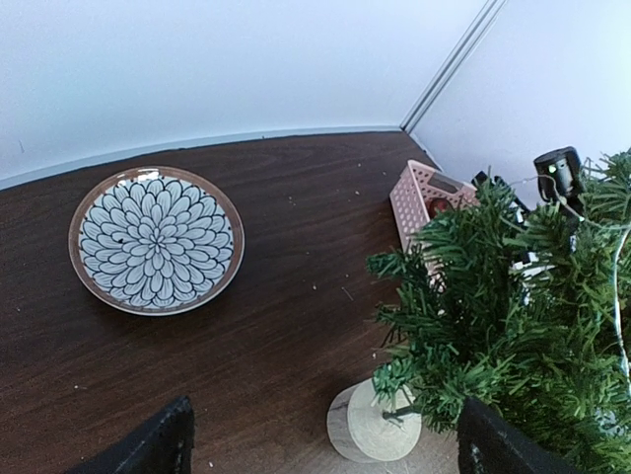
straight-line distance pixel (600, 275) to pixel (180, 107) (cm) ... 53.6
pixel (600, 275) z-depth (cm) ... 9.6
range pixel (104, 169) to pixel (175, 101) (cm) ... 14.7
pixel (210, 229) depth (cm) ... 39.8
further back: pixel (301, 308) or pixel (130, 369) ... pixel (301, 308)
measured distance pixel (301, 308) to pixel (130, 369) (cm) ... 21.4
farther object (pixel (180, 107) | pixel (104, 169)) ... pixel (180, 107)
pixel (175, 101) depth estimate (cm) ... 43.7
